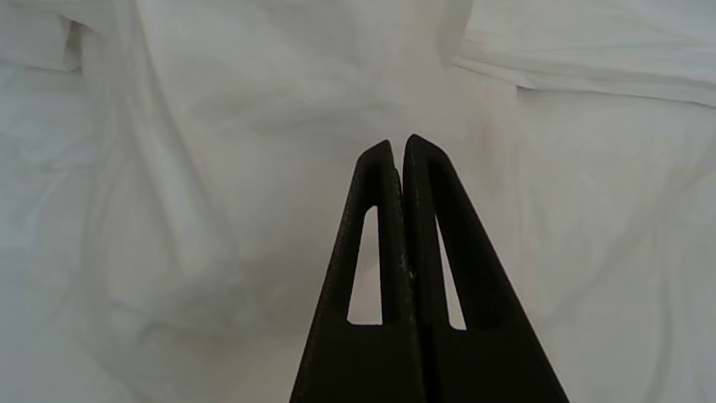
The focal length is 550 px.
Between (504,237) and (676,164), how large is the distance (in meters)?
0.175

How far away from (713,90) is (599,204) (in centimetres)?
13.2

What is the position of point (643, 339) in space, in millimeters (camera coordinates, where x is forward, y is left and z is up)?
(399, -203, -98)

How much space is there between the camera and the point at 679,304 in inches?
16.40

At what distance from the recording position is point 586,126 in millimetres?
398

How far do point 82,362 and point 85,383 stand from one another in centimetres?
1.5

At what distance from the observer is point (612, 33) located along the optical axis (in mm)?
401

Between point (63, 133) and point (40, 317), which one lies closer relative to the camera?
point (40, 317)

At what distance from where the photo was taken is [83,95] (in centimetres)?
49.2

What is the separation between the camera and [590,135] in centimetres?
39.4

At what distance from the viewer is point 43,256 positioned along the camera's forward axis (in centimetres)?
40.7

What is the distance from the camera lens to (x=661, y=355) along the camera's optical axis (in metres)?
0.394

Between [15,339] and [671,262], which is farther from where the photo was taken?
[671,262]

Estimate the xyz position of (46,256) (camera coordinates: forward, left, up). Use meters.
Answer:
(0.408, 0.231, -0.040)

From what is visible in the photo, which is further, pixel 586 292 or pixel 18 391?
pixel 586 292

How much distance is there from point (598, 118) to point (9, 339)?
1.437 feet

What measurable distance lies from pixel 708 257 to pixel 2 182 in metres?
0.566

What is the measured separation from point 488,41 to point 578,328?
8.57 inches

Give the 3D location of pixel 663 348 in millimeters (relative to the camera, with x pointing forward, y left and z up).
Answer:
(397, -216, -104)

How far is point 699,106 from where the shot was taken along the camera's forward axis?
408mm

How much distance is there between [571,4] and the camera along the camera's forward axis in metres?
0.408
